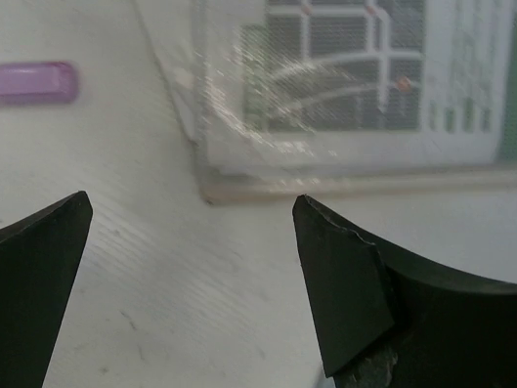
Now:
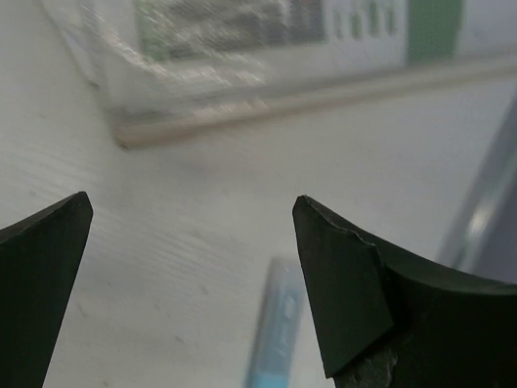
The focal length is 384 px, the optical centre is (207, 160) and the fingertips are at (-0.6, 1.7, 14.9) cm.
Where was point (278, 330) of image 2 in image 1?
out of view
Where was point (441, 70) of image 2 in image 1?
out of view
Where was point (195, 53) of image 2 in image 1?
[293, 126]
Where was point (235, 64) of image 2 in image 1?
[327, 142]
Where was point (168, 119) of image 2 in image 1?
[257, 184]
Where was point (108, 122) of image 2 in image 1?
[199, 178]
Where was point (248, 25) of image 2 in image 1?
[346, 107]
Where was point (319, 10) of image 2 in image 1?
[415, 100]
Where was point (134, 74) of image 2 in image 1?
[232, 138]
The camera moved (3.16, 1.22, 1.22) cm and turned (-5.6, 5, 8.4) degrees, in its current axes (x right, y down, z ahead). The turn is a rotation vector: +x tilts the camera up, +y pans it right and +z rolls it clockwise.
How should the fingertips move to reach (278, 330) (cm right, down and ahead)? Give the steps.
Same point in image 1: out of view, so can't triangulate
Estimated depth ≈ 25.8 cm
Right of the camera = (x − centre x) × depth / focal length = (278 − 207) × 25.8 / 384 = 4.8 cm
Down from the camera = (y − centre y) × depth / focal length = (330 − 160) × 25.8 / 384 = 11.4 cm
From the fingertips = (right, down, depth) − fingertips = (4.8, 11.4, 25.8) − (-0.6, 1.7, 14.9) = (5.4, 9.7, 10.9) cm
Between the fingers? no
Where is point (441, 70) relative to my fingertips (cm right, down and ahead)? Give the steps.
Same point in image 1: out of view, so can't triangulate
Estimated depth ≈ 23.9 cm
Right of the camera = (x − centre x) × depth / focal length = (441 − 207) × 23.9 / 384 = 14.6 cm
Down from the camera = (y − centre y) × depth / focal length = (70 − 160) × 23.9 / 384 = -5.6 cm
From the fingertips = (right, down, depth) − fingertips = (14.6, -5.6, 23.9) − (-0.6, 1.7, 14.9) = (15.2, -7.3, 9.0) cm
Between the fingers? no
